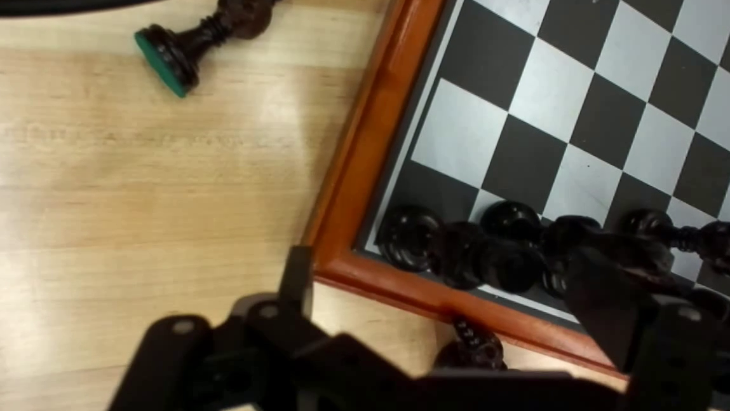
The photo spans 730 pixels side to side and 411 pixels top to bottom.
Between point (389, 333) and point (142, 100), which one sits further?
point (389, 333)

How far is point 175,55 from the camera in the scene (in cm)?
17.2

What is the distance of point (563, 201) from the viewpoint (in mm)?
240

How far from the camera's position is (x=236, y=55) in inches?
7.97

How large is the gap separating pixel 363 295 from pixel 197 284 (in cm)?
7.5

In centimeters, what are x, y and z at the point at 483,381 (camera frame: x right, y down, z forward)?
(2.4, 3.6, 9.4)

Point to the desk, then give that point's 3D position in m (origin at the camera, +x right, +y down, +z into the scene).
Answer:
(139, 195), at (-0.095, -0.004, 0.195)

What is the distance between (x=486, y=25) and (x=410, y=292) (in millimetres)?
129

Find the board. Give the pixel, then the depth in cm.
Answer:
[607, 121], 24.5 cm

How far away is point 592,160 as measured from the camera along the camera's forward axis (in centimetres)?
24.4

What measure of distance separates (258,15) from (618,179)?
19.8 centimetres

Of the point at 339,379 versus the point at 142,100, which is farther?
the point at 142,100

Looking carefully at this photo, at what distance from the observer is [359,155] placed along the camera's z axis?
0.205 meters

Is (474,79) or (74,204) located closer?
(74,204)

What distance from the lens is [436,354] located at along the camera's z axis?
24.5 cm

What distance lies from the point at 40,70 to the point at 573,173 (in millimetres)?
243

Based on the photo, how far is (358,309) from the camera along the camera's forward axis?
22.9 cm

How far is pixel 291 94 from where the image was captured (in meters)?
0.211

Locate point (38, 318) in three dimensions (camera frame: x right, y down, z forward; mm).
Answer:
(-133, 46, 187)
